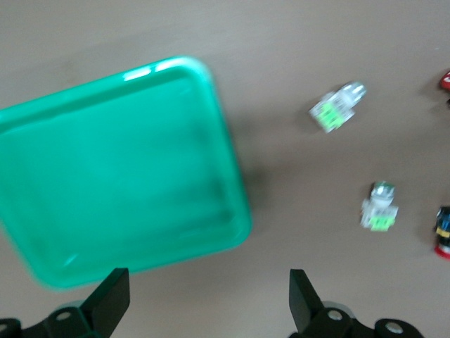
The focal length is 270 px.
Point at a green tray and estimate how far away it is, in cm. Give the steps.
Position in the image: (119, 172)
Edge pixels: (88, 83), (140, 269)
Size in pixels = sqrt((140 - 88)^2 + (269 - 83)^2) = 193 px
Real size: about 27.2 cm
Depth = focal length * real size / size in pixels = 270 * 27.2 / 193 = 38.1 cm
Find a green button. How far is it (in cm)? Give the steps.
Position in the image: (380, 223)
Edge pixels: (370, 223), (392, 223)
Size in pixels = 392 - 370 = 22 px
Real size: about 3.2 cm
Depth = focal length * real size / size in pixels = 270 * 3.2 / 22 = 39.3 cm
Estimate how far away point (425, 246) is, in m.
0.451
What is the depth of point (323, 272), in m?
0.461
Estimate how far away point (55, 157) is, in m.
0.379
